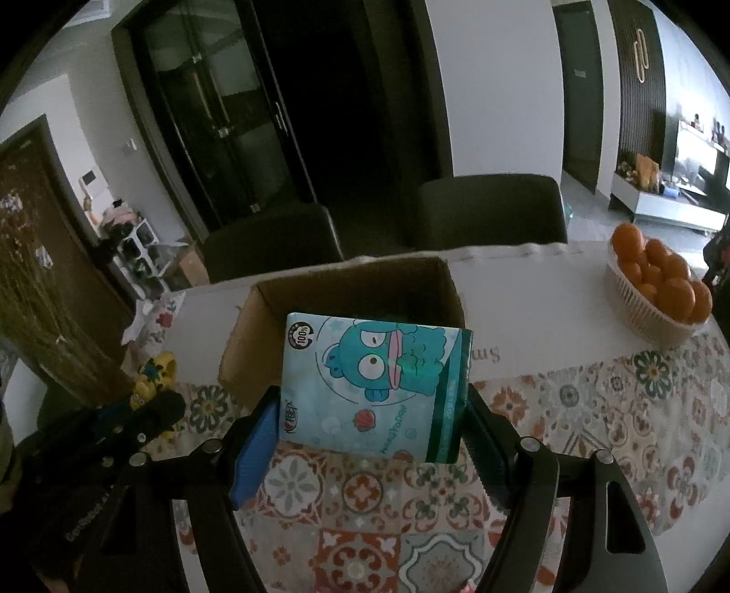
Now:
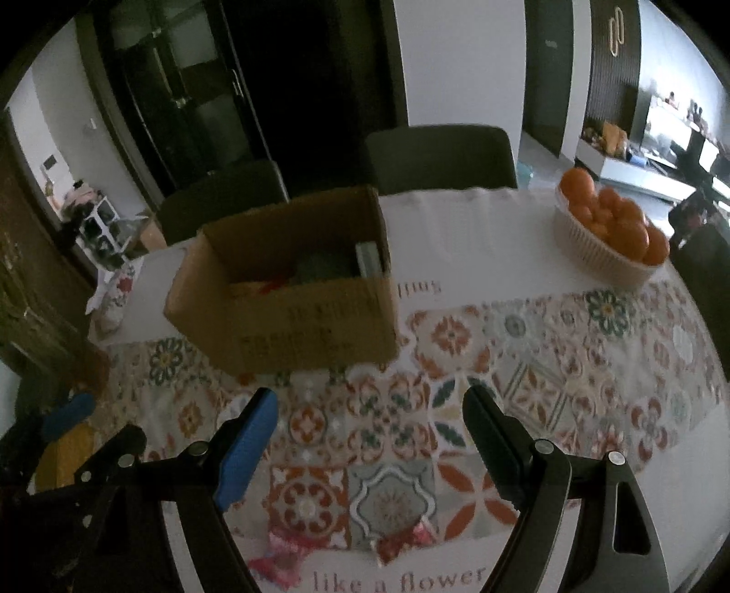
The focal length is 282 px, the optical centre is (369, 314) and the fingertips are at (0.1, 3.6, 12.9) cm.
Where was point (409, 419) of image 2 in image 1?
[464, 490]
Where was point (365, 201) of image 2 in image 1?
[434, 272]
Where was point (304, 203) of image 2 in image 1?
[369, 267]
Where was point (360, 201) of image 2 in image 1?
[428, 271]
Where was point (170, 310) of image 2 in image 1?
[227, 376]
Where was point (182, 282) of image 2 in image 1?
[236, 344]
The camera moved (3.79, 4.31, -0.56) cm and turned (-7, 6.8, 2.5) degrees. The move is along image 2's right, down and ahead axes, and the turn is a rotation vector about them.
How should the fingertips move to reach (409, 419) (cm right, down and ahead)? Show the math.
Match in image 1: (464, 490)
Lens distortion: too large to triangulate
Depth ≈ 29.6 cm
Right of the camera ≈ 4.4 cm
Down from the camera ≈ 11.7 cm
From the fingertips = (right, down, depth) - fingertips = (4.4, 11.7, 29.6) - (0.1, 3.6, 12.9) = (4.3, 8.1, 16.7) cm
Between the fingers? no
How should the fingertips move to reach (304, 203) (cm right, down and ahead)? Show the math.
Match in image 1: (369, 267)
Lens distortion: too large to triangulate
Depth ≈ 30.9 cm
Right of the camera ≈ -7.7 cm
Down from the camera ≈ -13.2 cm
From the fingertips = (right, down, depth) - fingertips = (-7.7, -13.2, 30.9) - (0.1, 3.6, 12.9) = (-7.8, -16.8, 18.0) cm
Between the fingers? no
